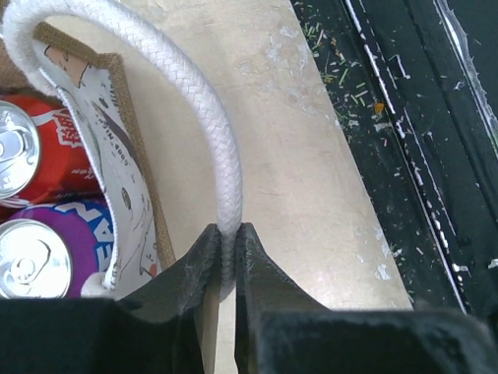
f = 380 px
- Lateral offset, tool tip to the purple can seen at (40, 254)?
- It comes to 103 millimeters left.
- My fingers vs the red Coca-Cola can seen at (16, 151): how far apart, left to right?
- I'd say 117 millimeters left.
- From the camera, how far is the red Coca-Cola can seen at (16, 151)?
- Somewhere near 202 millimeters.
